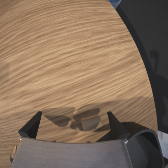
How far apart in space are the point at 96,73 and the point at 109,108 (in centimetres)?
6.5

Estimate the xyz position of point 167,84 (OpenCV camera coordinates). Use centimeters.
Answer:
(48.1, 1.1, 40.4)

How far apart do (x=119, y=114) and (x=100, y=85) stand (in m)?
0.066

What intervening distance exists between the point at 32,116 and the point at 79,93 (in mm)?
86

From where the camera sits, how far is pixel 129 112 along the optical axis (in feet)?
0.545

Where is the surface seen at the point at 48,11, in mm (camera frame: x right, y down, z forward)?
(-72, -147, 147)

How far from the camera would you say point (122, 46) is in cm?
17.1

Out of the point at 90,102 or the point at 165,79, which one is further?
the point at 165,79

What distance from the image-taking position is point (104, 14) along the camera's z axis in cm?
16.9

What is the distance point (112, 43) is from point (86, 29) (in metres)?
0.055

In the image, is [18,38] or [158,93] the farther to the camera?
[158,93]

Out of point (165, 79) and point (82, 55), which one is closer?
point (82, 55)

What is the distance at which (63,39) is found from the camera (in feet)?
0.494

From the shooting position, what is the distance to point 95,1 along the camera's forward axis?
16.8 cm

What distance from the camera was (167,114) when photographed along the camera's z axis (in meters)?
0.446

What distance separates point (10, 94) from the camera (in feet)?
0.425

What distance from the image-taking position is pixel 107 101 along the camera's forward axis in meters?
0.159

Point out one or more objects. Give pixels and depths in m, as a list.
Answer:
- block [91, 122]: 0.141 m
